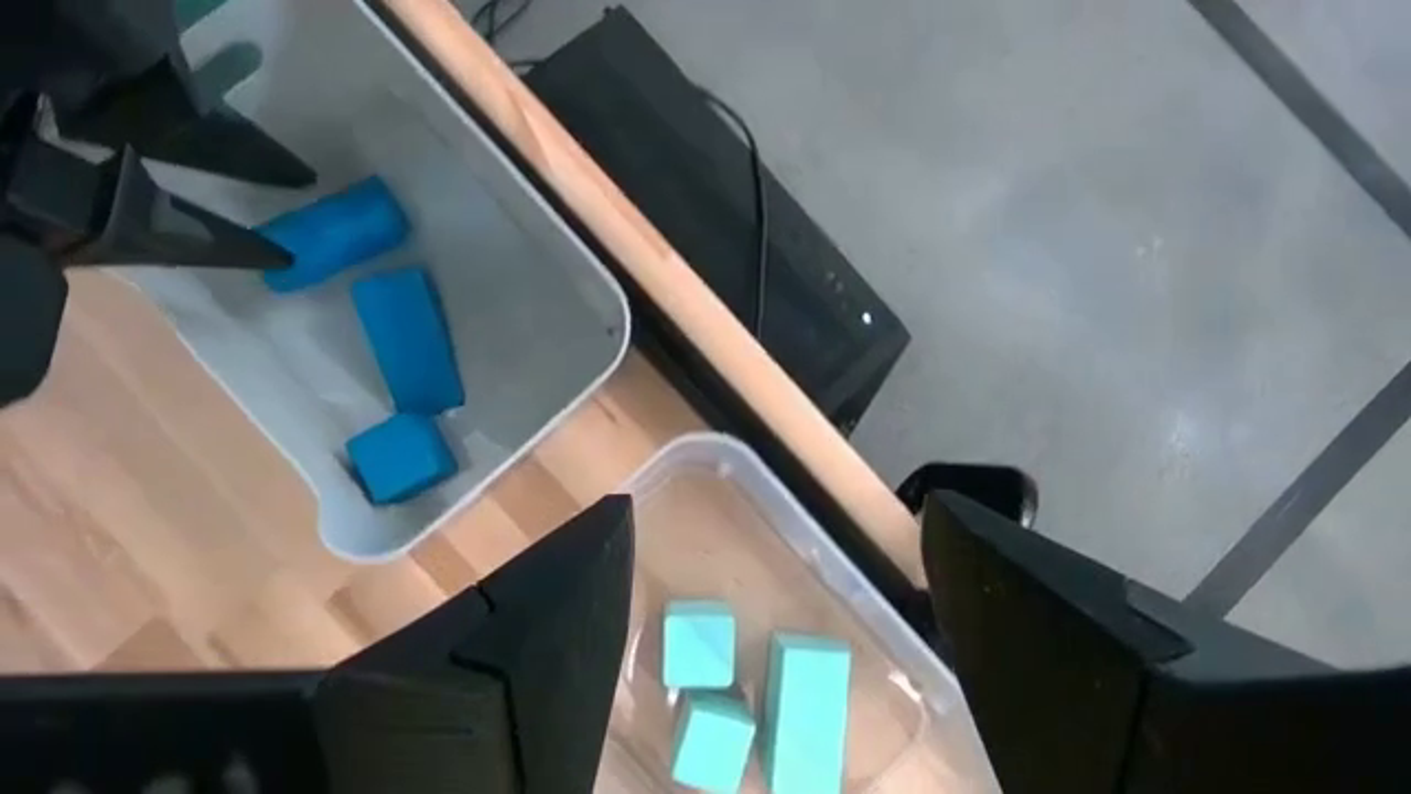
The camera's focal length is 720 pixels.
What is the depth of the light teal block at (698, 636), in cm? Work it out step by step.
Physical span ≈ 3.5 cm
Edge pixels: (698, 601), (698, 687)
Span in the image = 687 - 601 = 86 px
Distance = focal length · physical span / span in the image = 720 · 3.5 / 86 = 29.3 cm
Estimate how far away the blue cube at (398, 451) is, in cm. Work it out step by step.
Physical span ≈ 3.4 cm
Edge pixels: (383, 423), (420, 493)
Span in the image = √((420 - 383)² + (493 - 423)²) = 79 px
Distance = focal length · physical span / span in the image = 720 · 3.4 / 79 = 31.0 cm
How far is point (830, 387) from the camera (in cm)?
69.9
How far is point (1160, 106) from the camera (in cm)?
135.5
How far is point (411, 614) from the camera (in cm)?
32.8
